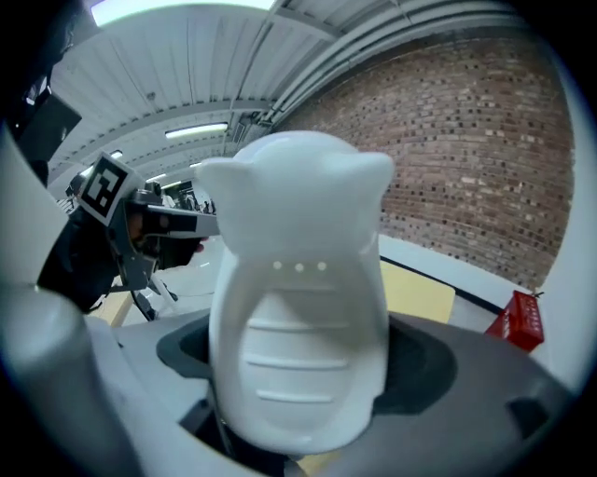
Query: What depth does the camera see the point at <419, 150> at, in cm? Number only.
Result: 92.2
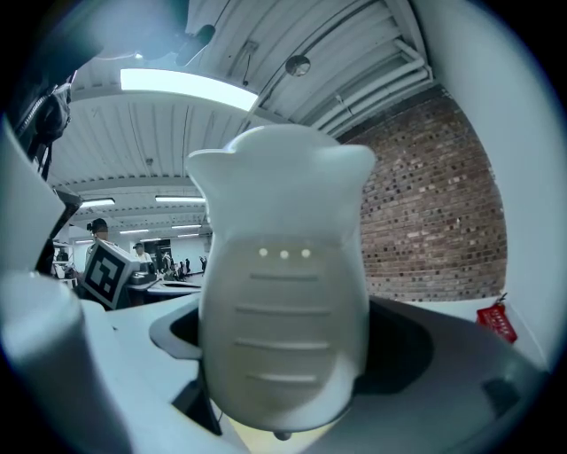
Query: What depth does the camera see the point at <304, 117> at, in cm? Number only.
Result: 151.5
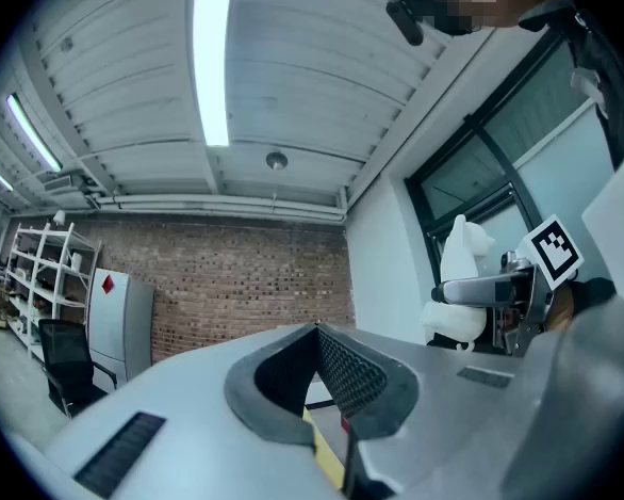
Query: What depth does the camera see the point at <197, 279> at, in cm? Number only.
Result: 168.3
